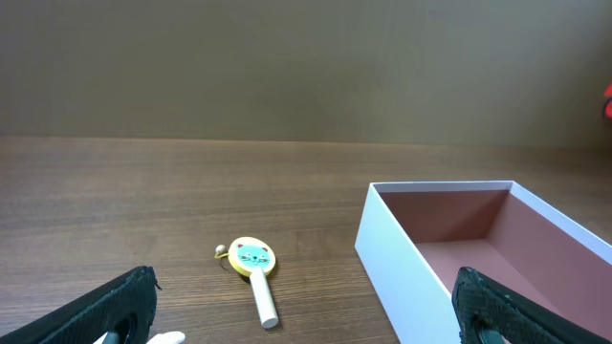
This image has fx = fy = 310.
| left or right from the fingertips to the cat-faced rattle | left |
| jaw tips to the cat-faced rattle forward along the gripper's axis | 6.8 inches |
